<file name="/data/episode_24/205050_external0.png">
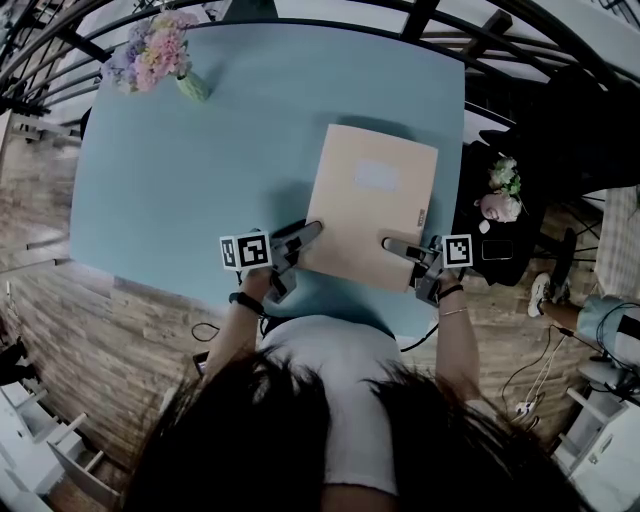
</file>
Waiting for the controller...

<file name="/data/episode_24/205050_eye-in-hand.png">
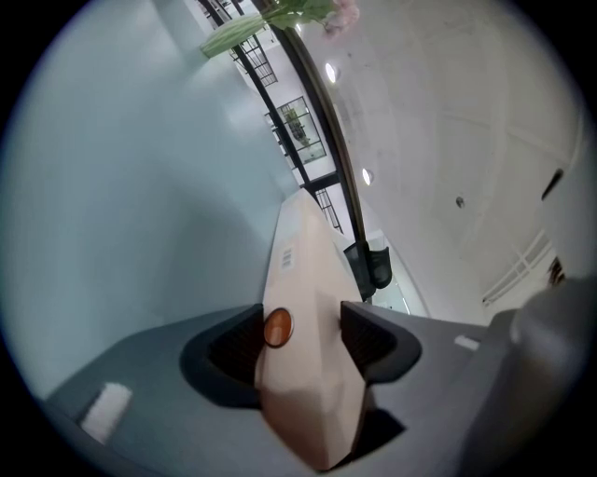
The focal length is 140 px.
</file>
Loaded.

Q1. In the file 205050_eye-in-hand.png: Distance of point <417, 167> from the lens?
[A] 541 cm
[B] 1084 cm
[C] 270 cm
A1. [C] 270 cm

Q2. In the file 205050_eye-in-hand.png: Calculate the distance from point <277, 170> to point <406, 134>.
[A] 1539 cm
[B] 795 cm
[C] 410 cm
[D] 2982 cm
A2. [C] 410 cm

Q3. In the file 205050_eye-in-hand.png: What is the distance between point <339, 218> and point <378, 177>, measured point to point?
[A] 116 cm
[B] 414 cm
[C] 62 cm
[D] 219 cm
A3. [D] 219 cm

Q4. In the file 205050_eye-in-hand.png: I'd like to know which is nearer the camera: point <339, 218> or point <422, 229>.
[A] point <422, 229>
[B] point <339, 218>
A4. [A] point <422, 229>

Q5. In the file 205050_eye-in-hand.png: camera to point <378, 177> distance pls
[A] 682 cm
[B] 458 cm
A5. [B] 458 cm

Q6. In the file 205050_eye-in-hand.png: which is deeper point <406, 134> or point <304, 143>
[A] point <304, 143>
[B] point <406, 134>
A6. [A] point <304, 143>

